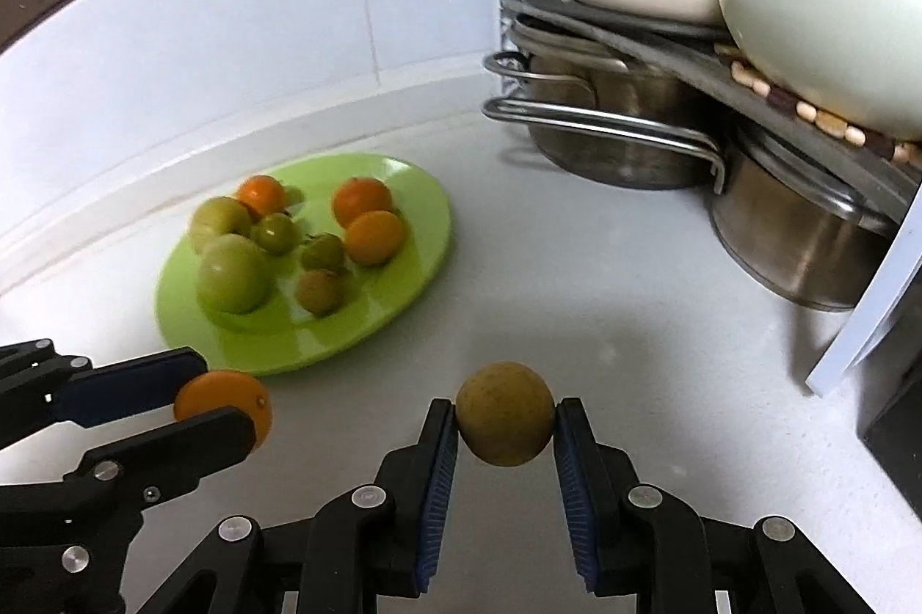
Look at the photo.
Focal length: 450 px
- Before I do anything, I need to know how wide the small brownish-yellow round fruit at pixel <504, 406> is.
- 2.5 centimetres
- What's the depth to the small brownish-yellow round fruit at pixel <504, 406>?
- 11.0 centimetres
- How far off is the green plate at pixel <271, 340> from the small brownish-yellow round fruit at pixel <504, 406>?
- 18.0 centimetres
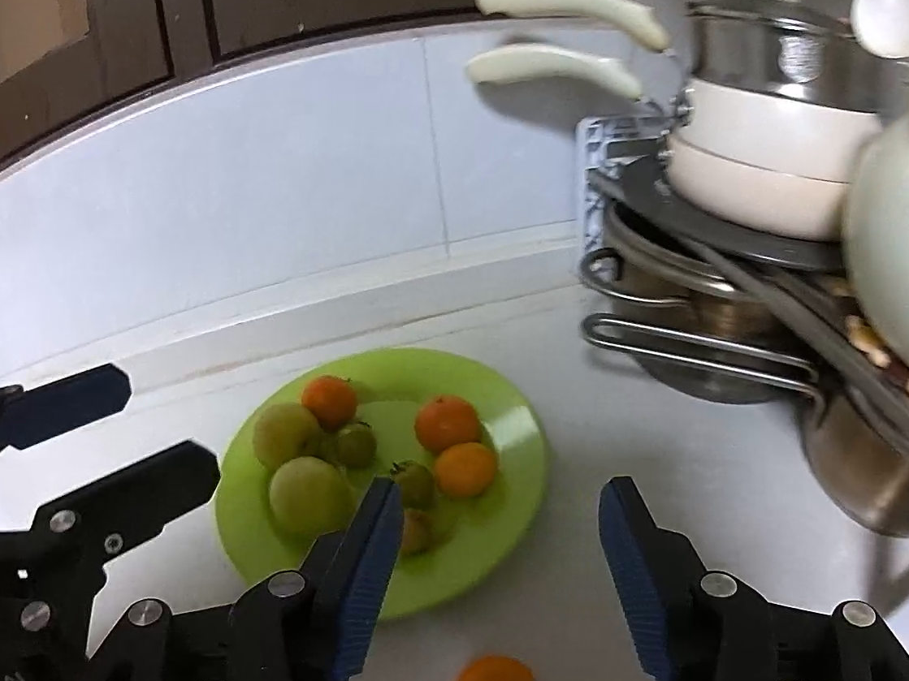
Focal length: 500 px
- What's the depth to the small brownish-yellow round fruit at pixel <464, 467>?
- 28.7 centimetres
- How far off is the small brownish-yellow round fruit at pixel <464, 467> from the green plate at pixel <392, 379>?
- 12.1 centimetres
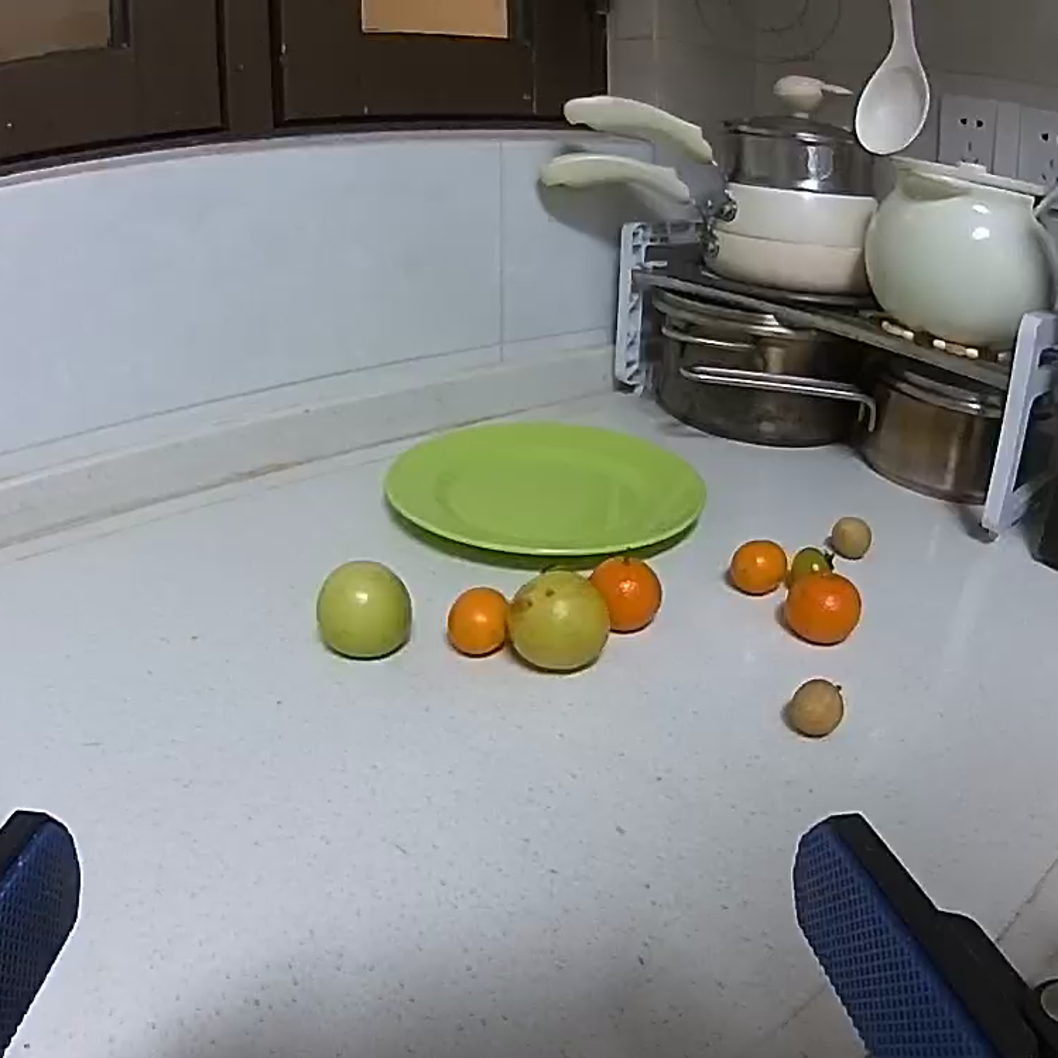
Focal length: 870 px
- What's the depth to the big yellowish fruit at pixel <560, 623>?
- 41.6 centimetres
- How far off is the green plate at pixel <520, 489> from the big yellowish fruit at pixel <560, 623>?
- 22.5 centimetres
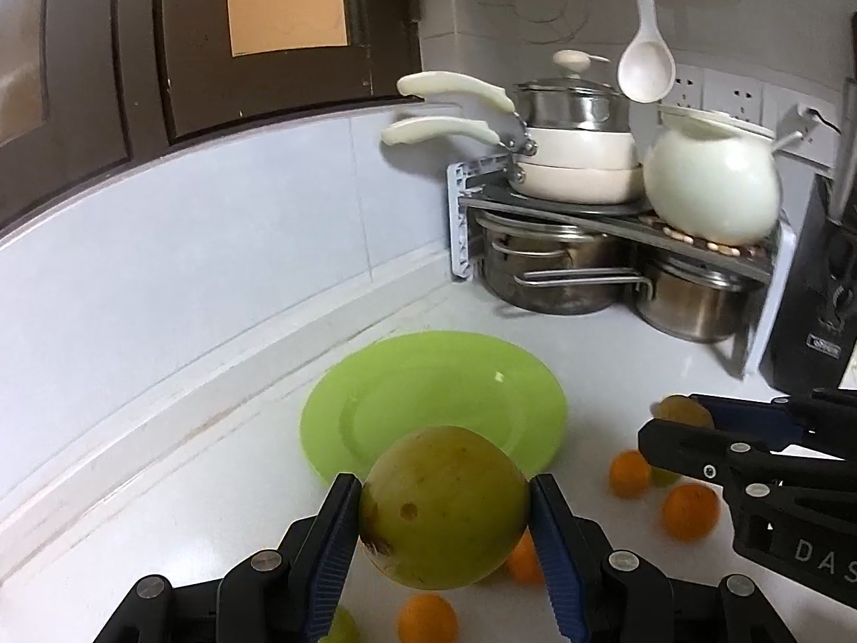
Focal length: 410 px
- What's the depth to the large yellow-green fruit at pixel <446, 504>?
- 9.9 centimetres
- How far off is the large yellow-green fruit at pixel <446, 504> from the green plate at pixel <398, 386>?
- 29.4 centimetres
